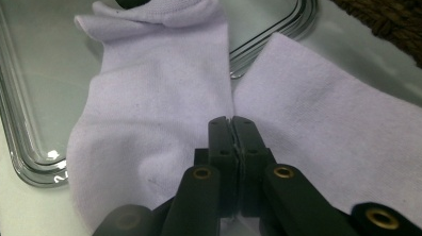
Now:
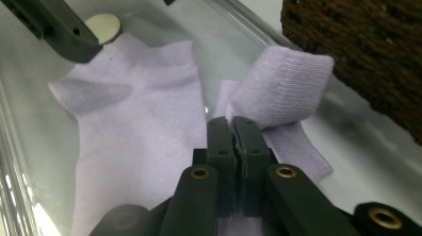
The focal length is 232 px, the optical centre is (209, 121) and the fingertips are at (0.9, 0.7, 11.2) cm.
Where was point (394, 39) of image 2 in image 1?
out of view
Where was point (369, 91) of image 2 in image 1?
[370, 14]
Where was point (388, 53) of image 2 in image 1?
out of view
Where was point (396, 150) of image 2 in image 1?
[396, 74]
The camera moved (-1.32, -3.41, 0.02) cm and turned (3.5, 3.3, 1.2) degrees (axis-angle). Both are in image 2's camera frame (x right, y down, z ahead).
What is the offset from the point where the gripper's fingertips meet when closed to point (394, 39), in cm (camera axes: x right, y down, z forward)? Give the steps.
Match in image 1: out of view, so can't triangulate
Depth ≈ 10.6 cm
Right of the camera ≈ 8.6 cm
Down from the camera ≈ -3.8 cm
From the fingertips = (right, down, depth) − fingertips = (8.6, -3.8, 10.6) − (0.9, 0.7, 11.2) = (7.7, -4.5, -0.6) cm
Is that point where the fingertips would close? no
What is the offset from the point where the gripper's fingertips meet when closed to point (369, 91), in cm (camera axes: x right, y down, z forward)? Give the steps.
Match in image 1: (370, 14)
Lens distortion: small
Corrected for the turn = (370, 14) rotated by (-3.5, -3.3, -1.2) degrees = (345, 31)
Parallax in y = 31 − 91 = -60 px
Pixels from centre = 31 − 121 = -90 px
Depth = (focal length × move down − pixels from centre × move ahead) ÷ parallax = (232 × (-3.41) − (-90) × 0.02) ÷ (-60) = (-791.12 − (-1.8)) ÷ (-60) = -789.32 ÷ (-60) = 13.2 cm
Right of the camera = (x − centre x) × depth ÷ focal length = (369 − 209) × 13.2 ÷ 232 = 9.1 cm
Down from the camera = (y − centre y) × depth ÷ focal length = (91 − 121) × 13.2 ÷ 232 = -1.7 cm
From the fingertips = (right, down, depth) − fingertips = (9.1, -1.7, 13.2) − (0.9, 0.7, 11.2) = (8.2, -2.4, 2.0) cm
Is that point where the fingertips would close? no
